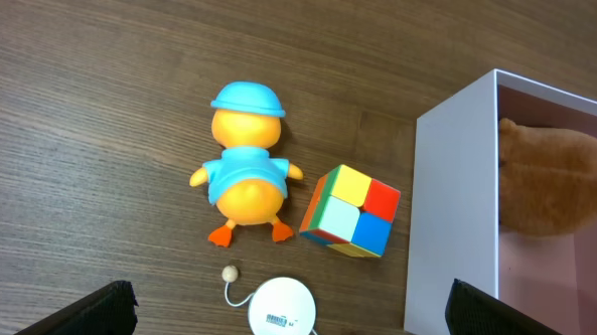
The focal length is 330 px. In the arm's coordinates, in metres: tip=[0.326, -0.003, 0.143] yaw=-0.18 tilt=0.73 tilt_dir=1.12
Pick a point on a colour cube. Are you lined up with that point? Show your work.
Colour cube: pixel (348, 217)
Where the gripper would land if lowered straight down: (241, 274)
Offset right in the picture ≈ 0.065 m
Offset up in the picture ≈ 0.039 m
Picture right, in the arm's axes = (cos(yaw), sin(yaw)) = (cos(-0.18), sin(-0.18)) = (0.984, -0.179)
Picture up, in the arm's axes = (-sin(yaw), cos(yaw)) = (0.179, 0.984)
Move = offset right · picture right + offset up · picture up = 0.065 · (0.984, -0.179) + 0.039 · (0.179, 0.984) = (0.071, 0.027) m
Goal = tip + move = (0.326, -0.003) + (0.071, 0.027) = (0.397, 0.024) m
Length of the move = √(0.071² + 0.027²) = 0.076 m
Lined up (within 0.02 m)? 0.076 ≥ 0.02, so no
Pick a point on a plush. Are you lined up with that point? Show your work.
Plush: pixel (557, 162)
Where the gripper would land if lowered straight down: (241, 274)
Offset right in the picture ≈ 0.235 m
Offset up in the picture ≈ 0.087 m
Picture right, in the arm's axes = (cos(yaw), sin(yaw)) = (cos(-0.18), sin(-0.18)) = (0.984, -0.179)
Picture up, in the arm's axes = (-sin(yaw), cos(yaw)) = (0.179, 0.984)
Move = offset right · picture right + offset up · picture up = 0.235 · (0.984, -0.179) + 0.087 · (0.179, 0.984) = (0.247, 0.044) m
Goal = tip + move = (0.326, -0.003) + (0.247, 0.044) = (0.573, 0.041) m
Length of the move = √(0.247² + 0.044²) = 0.251 m
Lined up (within 0.02 m)? 0.251 ≥ 0.02, so no
